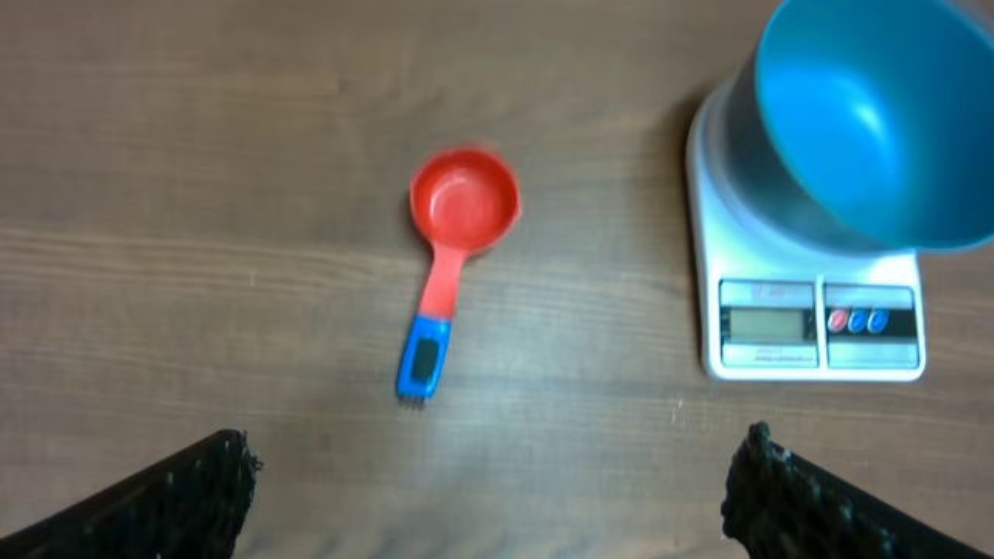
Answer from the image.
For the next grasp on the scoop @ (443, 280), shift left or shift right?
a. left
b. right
a

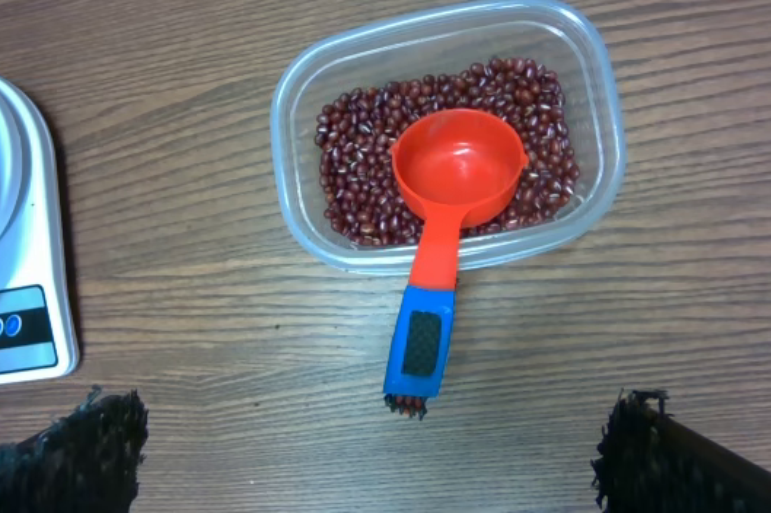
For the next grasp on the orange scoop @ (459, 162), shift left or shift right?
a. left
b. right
b

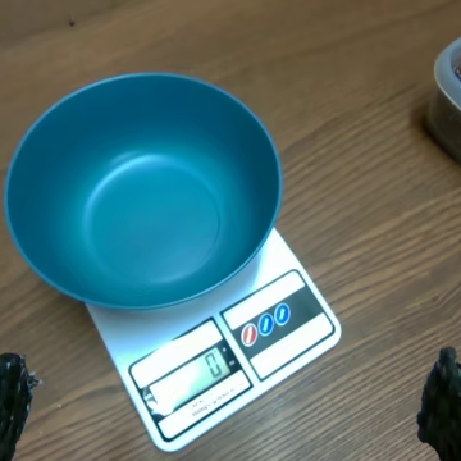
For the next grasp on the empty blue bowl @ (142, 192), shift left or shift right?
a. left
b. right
a

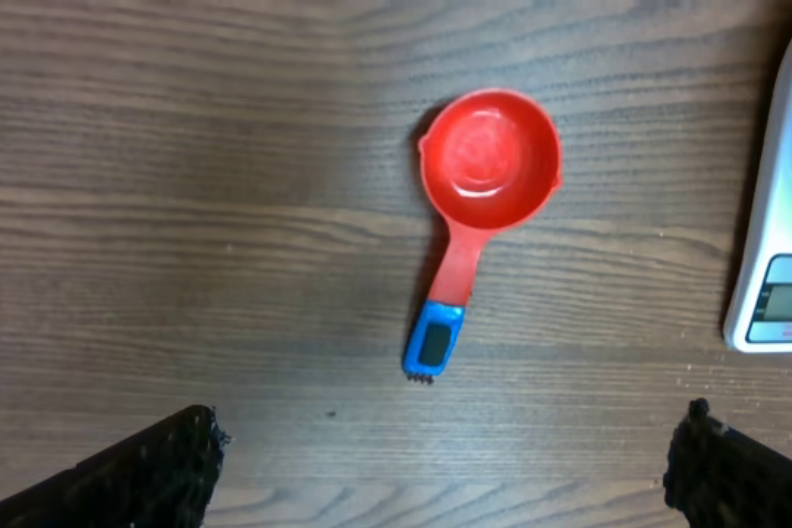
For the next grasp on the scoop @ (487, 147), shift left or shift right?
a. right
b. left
a

